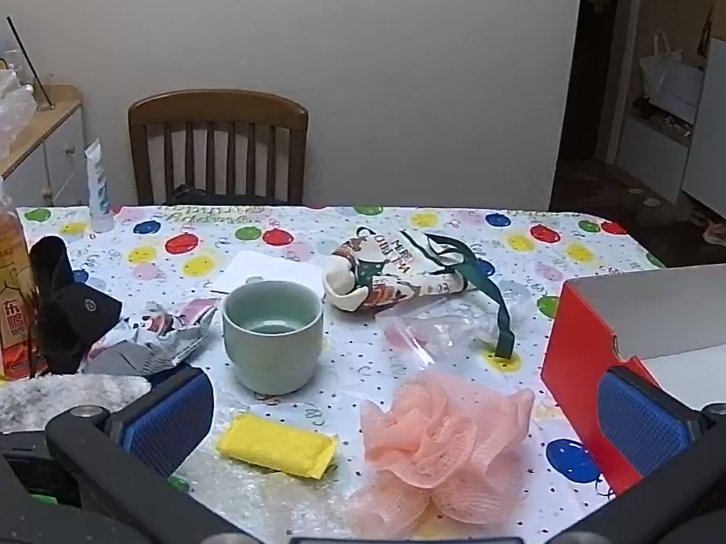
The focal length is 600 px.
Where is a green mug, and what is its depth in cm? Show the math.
Location: (290, 348)
Edge pixels: (224, 338), (323, 338)
Size in the image = 323 - 224 = 99 px
Physical size: about 8.4 cm
Depth = focal length * physical size / size in the image = 600 * 8.4 / 99 = 50.9 cm
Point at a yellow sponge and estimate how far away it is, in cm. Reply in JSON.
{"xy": [272, 445], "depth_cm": 42.4}
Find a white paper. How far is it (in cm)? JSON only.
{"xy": [250, 262], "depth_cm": 71.8}
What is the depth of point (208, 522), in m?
0.065
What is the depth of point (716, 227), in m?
2.647
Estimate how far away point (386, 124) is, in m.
1.545
